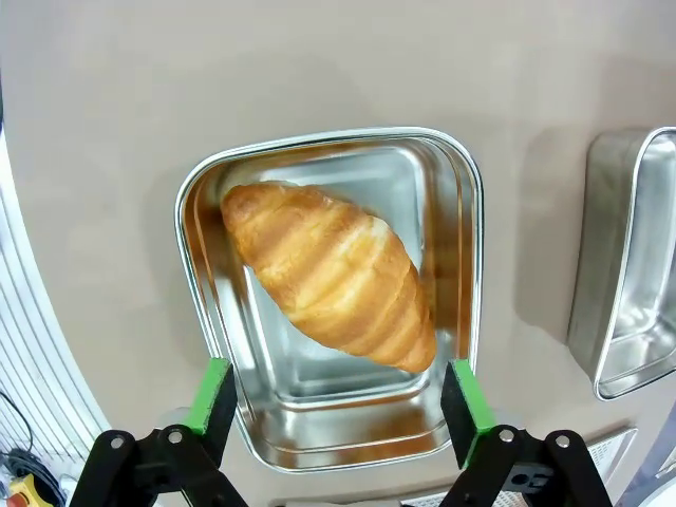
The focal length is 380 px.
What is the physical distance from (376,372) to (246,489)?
0.176m

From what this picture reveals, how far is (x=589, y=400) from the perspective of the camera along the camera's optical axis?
28.1 centimetres

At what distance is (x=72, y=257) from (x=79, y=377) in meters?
0.303

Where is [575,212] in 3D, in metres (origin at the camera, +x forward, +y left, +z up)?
(0.213, -0.153, 0.031)

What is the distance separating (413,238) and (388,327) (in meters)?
0.055

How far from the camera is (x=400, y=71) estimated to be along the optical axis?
0.181 m

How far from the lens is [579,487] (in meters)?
0.072

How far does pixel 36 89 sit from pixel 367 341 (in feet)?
0.819

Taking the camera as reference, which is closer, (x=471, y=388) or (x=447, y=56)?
(x=471, y=388)

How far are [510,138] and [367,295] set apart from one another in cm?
12.2

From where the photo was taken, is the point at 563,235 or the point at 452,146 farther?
the point at 563,235

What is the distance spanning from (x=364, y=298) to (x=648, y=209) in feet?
0.755

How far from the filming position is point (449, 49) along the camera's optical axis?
0.578 ft

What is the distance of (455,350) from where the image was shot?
197mm

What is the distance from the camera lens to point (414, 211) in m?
0.204

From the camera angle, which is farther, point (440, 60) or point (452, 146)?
point (440, 60)

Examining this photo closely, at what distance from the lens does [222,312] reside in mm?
181

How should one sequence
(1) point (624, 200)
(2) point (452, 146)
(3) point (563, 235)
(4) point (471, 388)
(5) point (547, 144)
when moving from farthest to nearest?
(3) point (563, 235) > (5) point (547, 144) > (1) point (624, 200) > (2) point (452, 146) > (4) point (471, 388)

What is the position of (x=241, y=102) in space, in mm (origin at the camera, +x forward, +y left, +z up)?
(183, 50, 82)

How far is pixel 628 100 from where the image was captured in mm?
185

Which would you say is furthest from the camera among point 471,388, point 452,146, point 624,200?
point 624,200

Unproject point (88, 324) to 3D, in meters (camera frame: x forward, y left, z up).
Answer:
(0.225, 0.175, -0.045)

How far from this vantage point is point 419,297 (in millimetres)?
195
